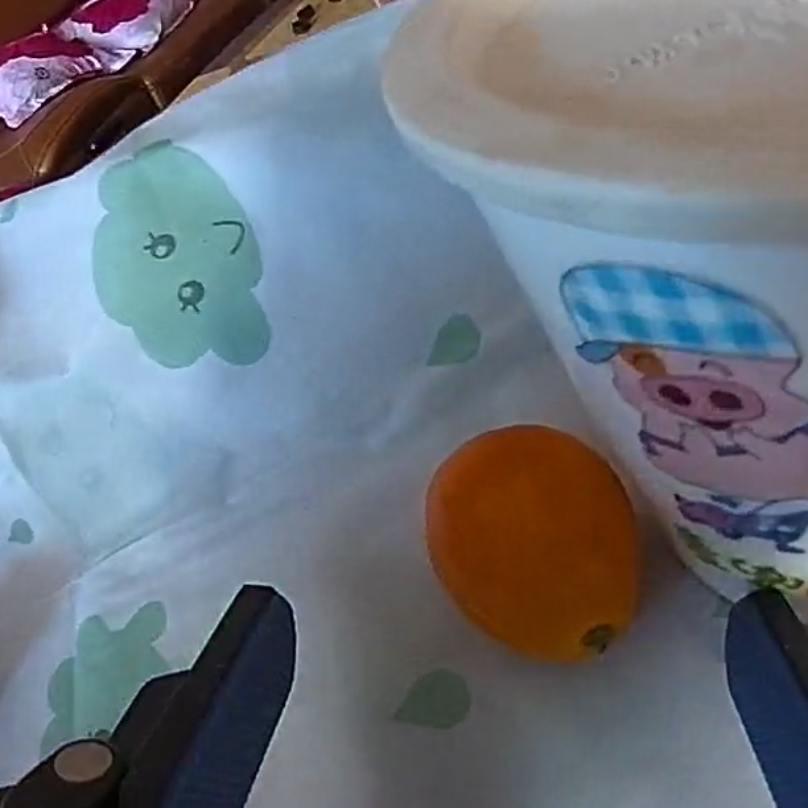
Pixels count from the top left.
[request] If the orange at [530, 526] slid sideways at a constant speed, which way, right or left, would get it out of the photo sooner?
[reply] right
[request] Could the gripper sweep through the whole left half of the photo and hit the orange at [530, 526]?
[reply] no
